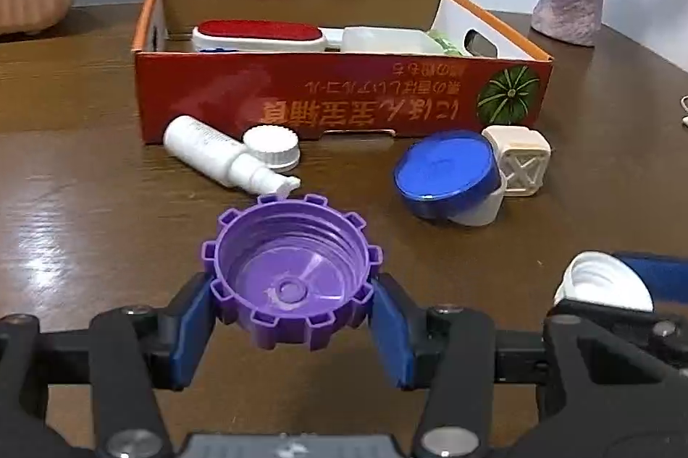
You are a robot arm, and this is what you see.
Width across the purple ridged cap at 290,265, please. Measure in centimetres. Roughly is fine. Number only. 4
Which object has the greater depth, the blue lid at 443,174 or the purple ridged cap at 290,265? blue lid
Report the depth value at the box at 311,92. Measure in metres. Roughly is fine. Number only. 0.38
